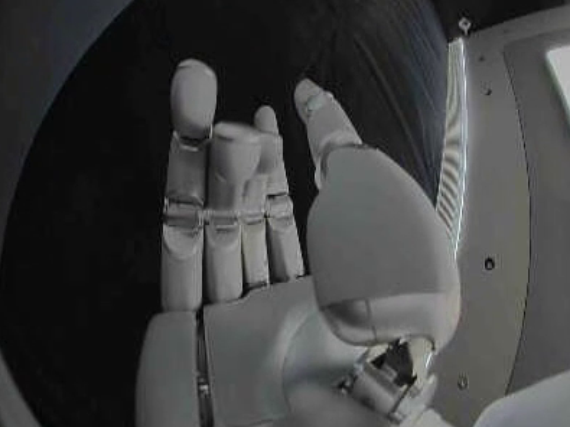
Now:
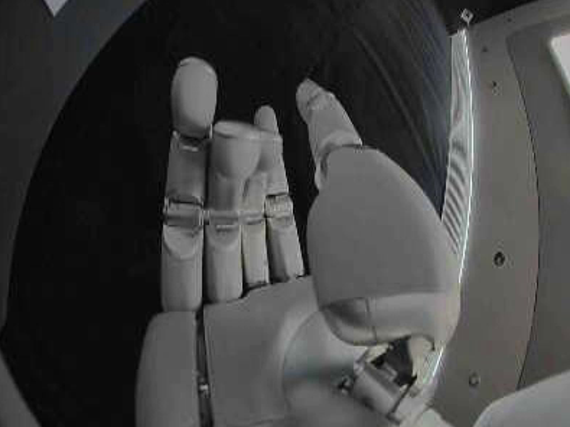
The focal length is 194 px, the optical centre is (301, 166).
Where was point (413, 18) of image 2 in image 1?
[411, 22]
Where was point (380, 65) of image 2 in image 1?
[376, 67]
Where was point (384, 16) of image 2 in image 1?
[382, 19]
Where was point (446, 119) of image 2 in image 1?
[441, 123]
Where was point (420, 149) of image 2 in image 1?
[414, 152]
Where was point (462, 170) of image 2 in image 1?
[455, 175]
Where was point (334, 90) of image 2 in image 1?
[332, 90]
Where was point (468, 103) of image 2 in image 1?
[463, 108]
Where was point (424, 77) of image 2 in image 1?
[420, 81]
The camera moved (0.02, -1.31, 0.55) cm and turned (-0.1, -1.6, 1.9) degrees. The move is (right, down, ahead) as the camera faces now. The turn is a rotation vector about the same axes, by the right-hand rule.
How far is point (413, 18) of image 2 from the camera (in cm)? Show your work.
Same point in image 1: (411, 22)
Lens distortion: too large to triangulate
Depth by eye ≈ 128.8 cm
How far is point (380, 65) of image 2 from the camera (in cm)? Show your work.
Same point in image 1: (376, 67)
Lens distortion: too large to triangulate
Depth by eye ≈ 95.8 cm
